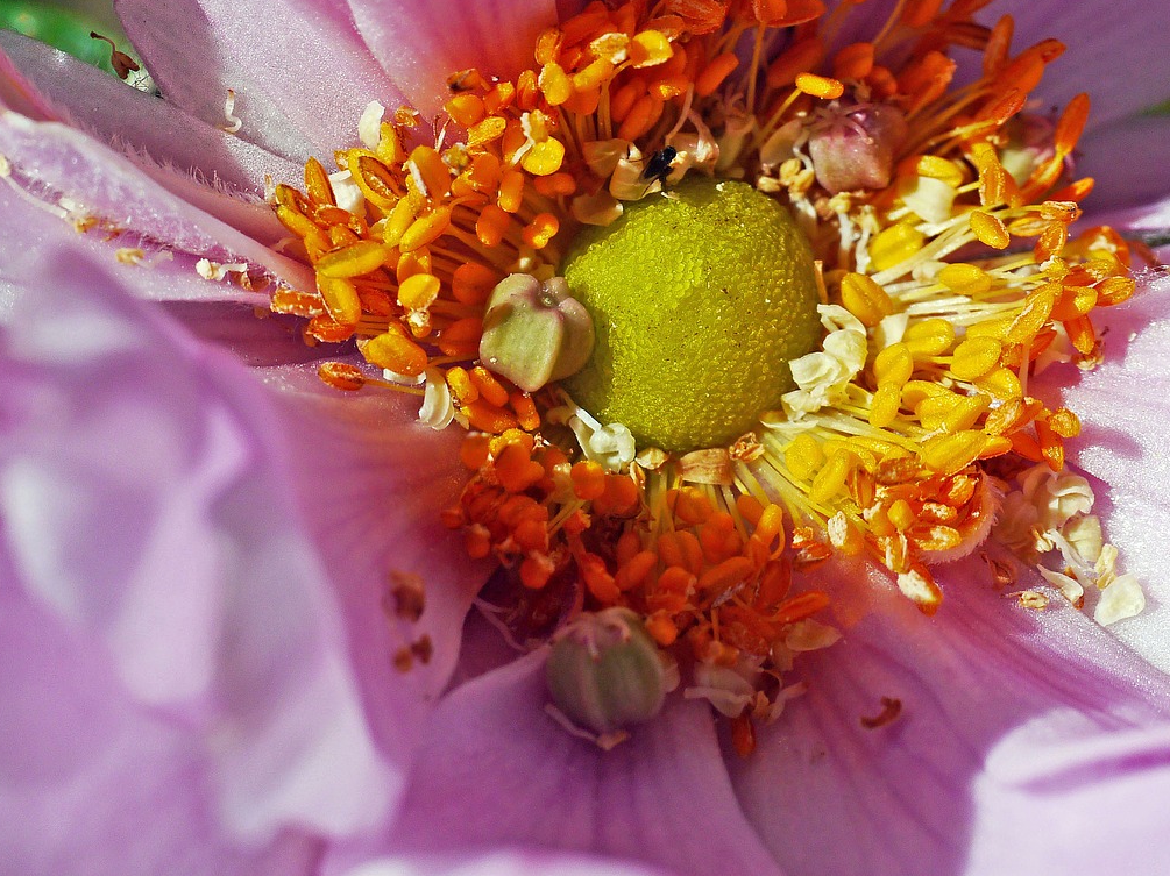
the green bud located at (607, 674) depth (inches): 2.7
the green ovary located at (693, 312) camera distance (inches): 3.0
